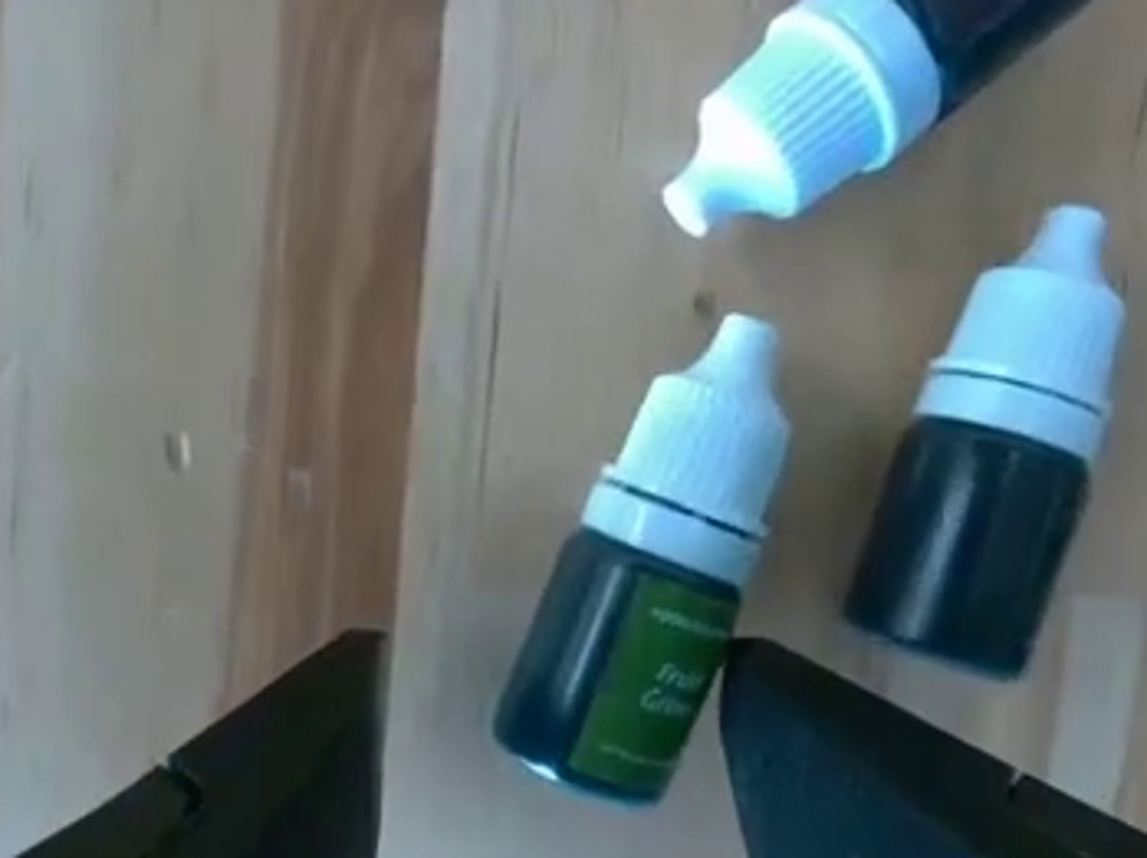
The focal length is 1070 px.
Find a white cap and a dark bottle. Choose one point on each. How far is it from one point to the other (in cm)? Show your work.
White cap: pixel (816, 113), depth ≈ 9.9 cm
Dark bottle: pixel (984, 494), depth ≈ 10.1 cm
Gap across the image ≈ 3.9 cm
Depth gap = 10.1 − 9.9 = 0.2 cm
Distance = √(gap across the image² + depth gap²) = √(3.9² + 0.2²) = 3.9 cm
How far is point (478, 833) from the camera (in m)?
0.121
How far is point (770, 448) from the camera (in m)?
0.100
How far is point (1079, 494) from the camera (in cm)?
10.4
